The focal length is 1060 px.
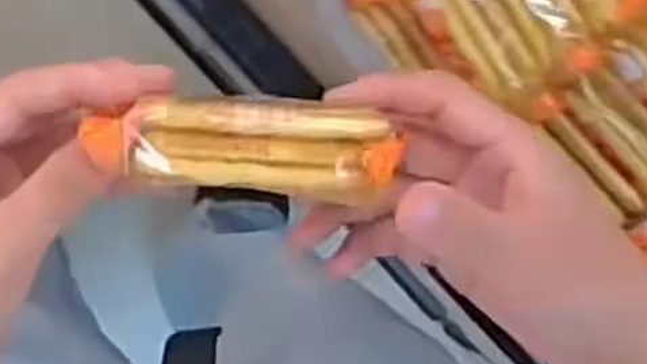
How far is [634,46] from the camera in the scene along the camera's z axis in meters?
0.493

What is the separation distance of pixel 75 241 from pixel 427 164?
3.021 feet

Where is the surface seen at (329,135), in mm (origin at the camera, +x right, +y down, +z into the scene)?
(2, -14, 315)

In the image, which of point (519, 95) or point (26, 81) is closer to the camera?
point (26, 81)

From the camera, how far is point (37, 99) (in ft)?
1.029

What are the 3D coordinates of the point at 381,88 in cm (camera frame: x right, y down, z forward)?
(1.9, -3.1, 34.9)

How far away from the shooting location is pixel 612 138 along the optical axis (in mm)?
498

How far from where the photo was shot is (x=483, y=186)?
354mm

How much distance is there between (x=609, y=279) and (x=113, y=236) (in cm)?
97.1

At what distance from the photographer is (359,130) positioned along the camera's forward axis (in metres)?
0.317

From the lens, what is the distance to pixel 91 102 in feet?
1.043

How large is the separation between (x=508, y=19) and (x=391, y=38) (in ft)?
0.174

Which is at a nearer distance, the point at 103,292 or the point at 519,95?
the point at 519,95

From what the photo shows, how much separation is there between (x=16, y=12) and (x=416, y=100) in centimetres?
90.1

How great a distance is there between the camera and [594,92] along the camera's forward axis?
1.616 ft

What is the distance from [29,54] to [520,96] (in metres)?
0.832

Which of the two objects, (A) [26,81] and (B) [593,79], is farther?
(B) [593,79]

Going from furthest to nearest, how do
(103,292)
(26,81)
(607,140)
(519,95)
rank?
(103,292) > (607,140) > (519,95) > (26,81)

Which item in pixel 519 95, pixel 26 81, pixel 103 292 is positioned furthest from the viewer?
pixel 103 292

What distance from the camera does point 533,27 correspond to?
445 mm

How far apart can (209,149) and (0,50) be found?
3.043 feet

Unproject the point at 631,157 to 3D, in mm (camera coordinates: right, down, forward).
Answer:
(142, -11, 500)

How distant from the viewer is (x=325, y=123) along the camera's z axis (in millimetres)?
316
